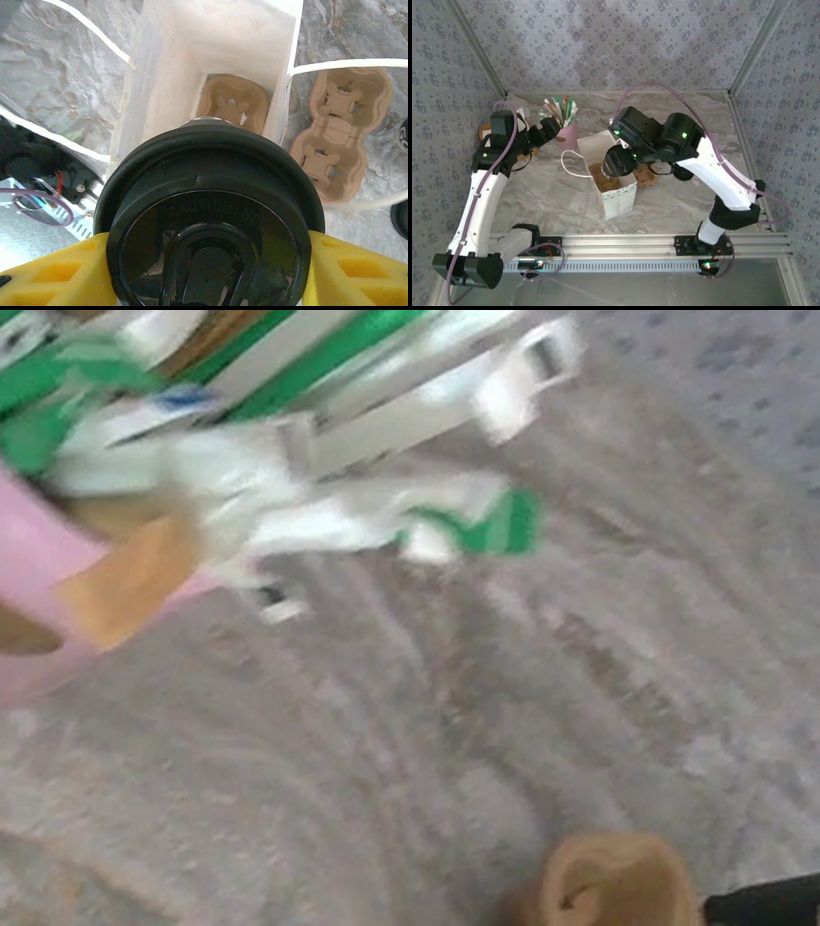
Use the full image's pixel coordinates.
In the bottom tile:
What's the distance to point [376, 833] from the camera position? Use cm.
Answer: 43.4
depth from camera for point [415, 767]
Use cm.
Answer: 45.8
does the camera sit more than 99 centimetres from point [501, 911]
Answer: No
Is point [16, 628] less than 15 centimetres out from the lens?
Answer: No
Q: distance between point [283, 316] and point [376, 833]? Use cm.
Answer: 24.7
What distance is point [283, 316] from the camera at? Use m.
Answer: 0.257
